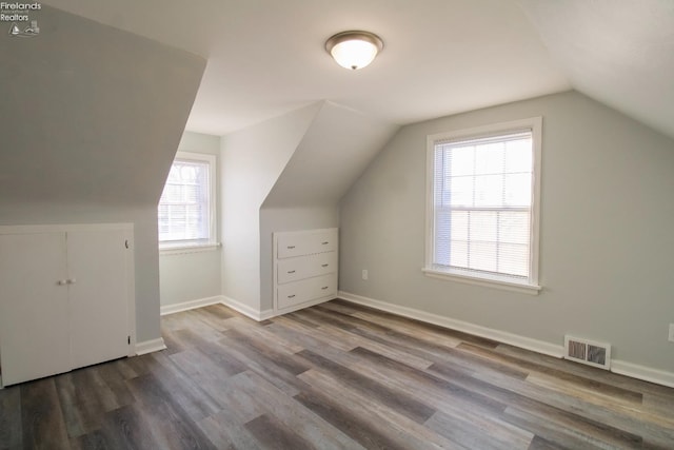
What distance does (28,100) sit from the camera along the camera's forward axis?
1.89 meters

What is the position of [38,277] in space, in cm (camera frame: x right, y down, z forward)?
(-230, 41, 246)

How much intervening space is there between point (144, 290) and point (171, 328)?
2.56 feet

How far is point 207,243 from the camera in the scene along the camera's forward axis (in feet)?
14.2

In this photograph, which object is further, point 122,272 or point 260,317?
point 260,317

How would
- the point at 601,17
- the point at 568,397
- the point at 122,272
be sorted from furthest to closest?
1. the point at 122,272
2. the point at 568,397
3. the point at 601,17

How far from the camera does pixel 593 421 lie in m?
2.01

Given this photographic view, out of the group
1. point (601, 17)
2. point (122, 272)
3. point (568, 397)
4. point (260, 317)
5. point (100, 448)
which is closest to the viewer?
point (601, 17)

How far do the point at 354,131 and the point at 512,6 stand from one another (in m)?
2.05

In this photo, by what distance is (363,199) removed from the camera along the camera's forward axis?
435cm

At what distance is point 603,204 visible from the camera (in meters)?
2.64

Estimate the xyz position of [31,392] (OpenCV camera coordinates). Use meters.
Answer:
(-2.21, 1.21, 2.31)

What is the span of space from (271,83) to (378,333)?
2620 millimetres

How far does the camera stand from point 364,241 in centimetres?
437

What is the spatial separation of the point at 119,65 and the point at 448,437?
2.98 metres

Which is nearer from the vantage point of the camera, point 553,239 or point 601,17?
point 601,17

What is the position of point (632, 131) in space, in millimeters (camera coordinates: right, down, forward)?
(2318, -736, 2512)

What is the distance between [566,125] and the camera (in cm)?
279

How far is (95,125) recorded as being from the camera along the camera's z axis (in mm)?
2201

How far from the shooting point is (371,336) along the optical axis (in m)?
3.31

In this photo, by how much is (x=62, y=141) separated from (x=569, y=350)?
428 cm

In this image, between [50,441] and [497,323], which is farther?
[497,323]

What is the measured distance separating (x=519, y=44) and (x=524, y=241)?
1812mm
